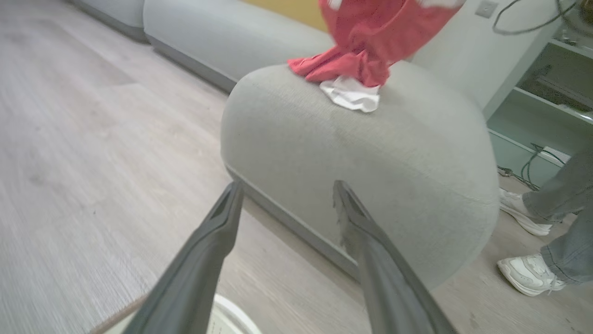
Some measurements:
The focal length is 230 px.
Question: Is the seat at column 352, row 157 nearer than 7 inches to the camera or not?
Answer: No

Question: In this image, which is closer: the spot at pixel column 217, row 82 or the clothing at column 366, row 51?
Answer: The clothing at column 366, row 51, by the look of it.

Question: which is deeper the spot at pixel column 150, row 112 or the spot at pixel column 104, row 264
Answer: The spot at pixel column 150, row 112 lies farther out.

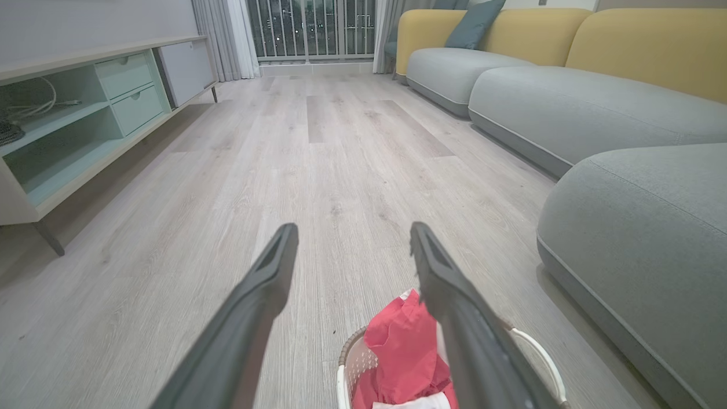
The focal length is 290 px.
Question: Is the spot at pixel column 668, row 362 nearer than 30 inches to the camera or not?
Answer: Yes

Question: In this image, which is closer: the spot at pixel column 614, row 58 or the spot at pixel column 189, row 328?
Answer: The spot at pixel column 189, row 328, by the look of it.

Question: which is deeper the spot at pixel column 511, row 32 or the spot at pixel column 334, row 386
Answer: The spot at pixel column 511, row 32 lies farther out.

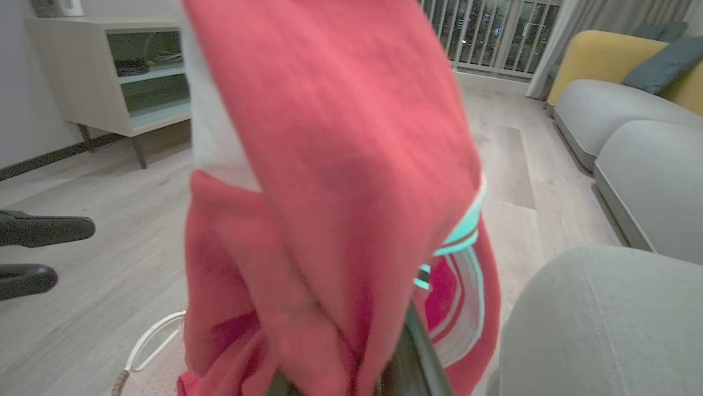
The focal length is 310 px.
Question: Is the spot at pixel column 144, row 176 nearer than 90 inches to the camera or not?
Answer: Yes

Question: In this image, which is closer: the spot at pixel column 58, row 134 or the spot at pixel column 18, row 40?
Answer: The spot at pixel column 18, row 40, by the look of it.

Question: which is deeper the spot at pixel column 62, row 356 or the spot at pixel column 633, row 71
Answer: The spot at pixel column 633, row 71 lies farther out.

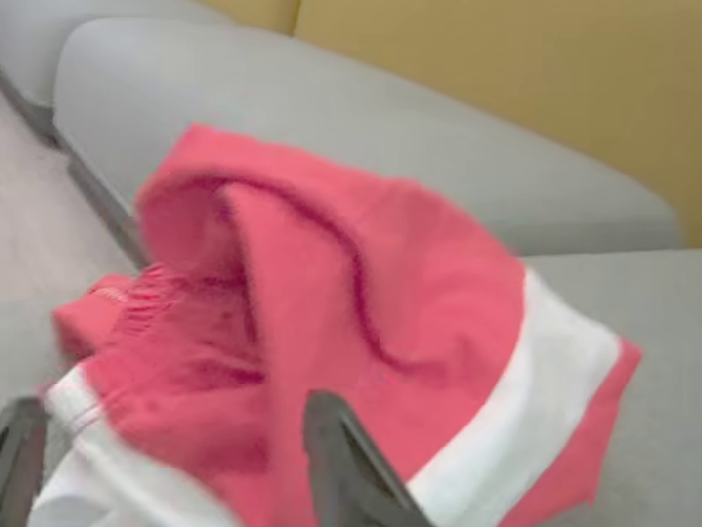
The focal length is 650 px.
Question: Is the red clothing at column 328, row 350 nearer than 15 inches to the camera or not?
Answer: Yes

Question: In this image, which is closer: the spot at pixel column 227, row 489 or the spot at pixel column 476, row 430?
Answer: The spot at pixel column 227, row 489, by the look of it.

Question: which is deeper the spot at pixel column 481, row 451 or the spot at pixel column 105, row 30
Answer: The spot at pixel column 105, row 30 lies farther out.

